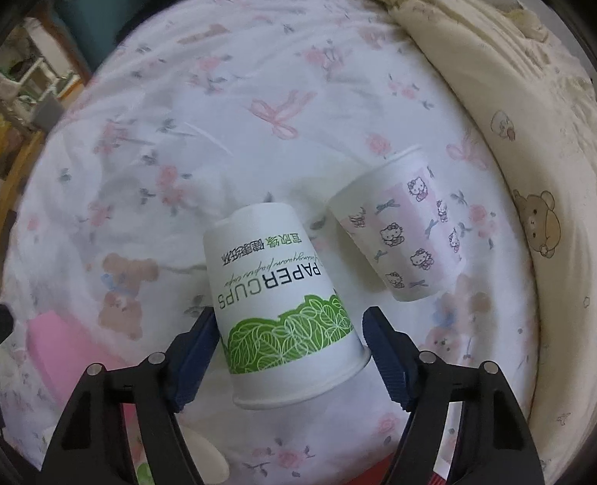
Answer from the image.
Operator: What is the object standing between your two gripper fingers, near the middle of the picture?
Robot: A white and green paper cup
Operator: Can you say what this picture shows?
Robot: Your open gripper is reaching toward paper cups lying on a white cloth printed with pink flowers, bows and bears.
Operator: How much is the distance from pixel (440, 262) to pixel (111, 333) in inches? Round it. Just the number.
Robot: 9
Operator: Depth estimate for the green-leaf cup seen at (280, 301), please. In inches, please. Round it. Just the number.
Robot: 3
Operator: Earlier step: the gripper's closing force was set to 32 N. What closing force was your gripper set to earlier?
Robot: My gripper's closing force was set to 32 N.
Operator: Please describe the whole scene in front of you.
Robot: Two paper cups lie on a pale floral cloth, one with a green design and the other with small cartoon cat faces. Your two dark gripper fingers are on either side of the green-printed cup, and there are pink and red items partly visible near the bottom. A cream fabric with a bear print runs along the right side.
